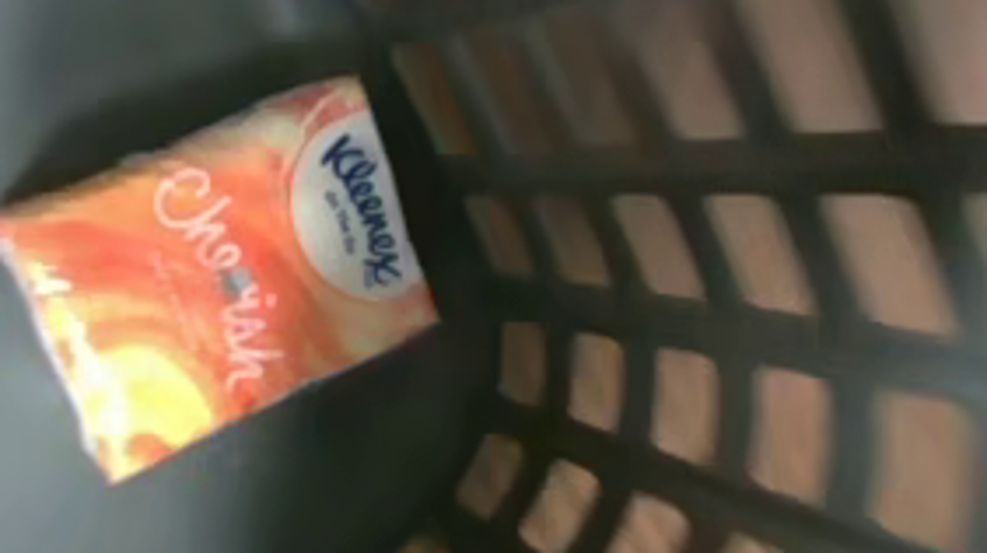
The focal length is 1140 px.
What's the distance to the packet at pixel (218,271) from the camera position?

0.211 meters

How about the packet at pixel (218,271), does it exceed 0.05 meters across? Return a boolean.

True

